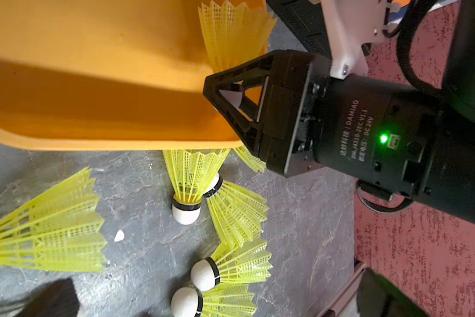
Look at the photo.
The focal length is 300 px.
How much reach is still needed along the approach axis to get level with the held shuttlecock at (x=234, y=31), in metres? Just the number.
0.177
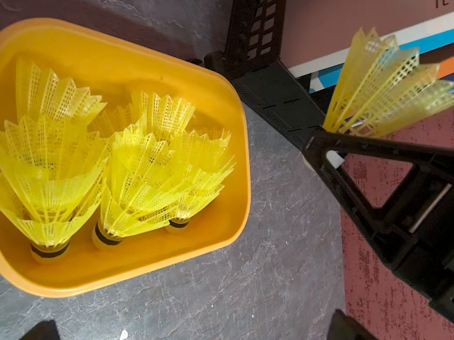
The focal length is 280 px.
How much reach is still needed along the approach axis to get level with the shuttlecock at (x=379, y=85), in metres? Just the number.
0.100
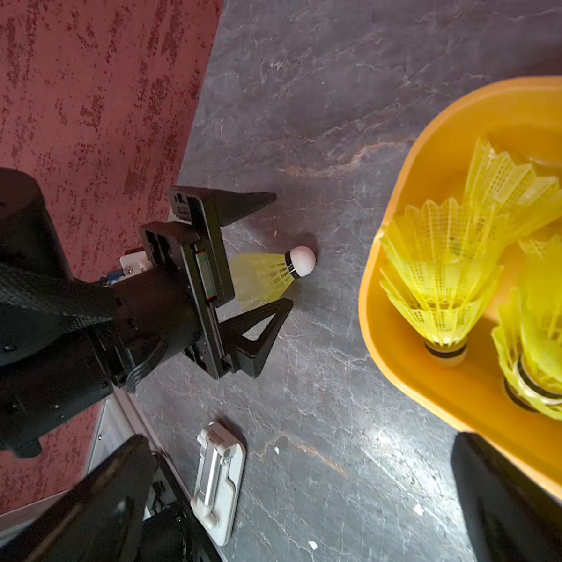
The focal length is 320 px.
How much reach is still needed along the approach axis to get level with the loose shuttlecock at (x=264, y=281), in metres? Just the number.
0.207
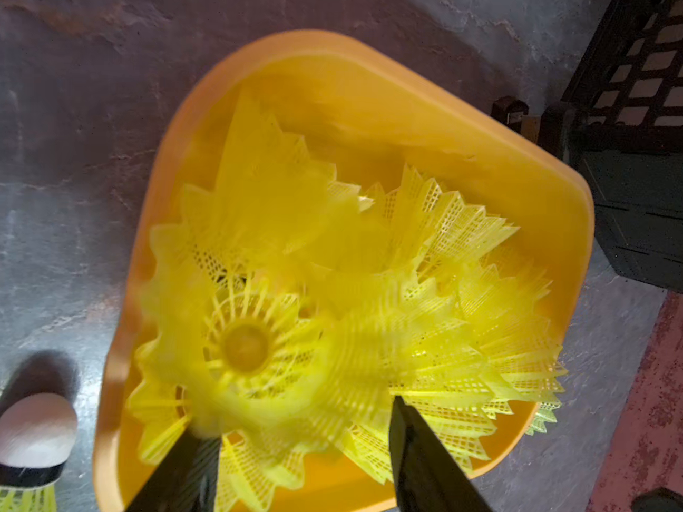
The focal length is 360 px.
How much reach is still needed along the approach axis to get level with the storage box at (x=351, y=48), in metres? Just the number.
0.049
